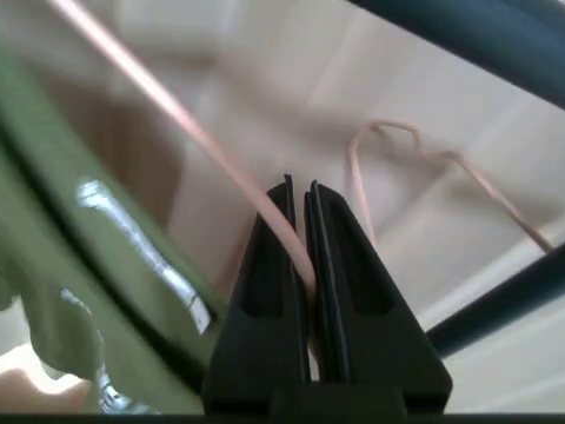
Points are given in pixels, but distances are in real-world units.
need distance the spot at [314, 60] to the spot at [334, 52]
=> 2 cm
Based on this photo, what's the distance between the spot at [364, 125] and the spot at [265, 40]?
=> 12 cm
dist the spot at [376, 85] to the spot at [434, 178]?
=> 14 cm
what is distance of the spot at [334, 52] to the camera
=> 31 cm
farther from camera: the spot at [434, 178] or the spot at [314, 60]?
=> the spot at [434, 178]
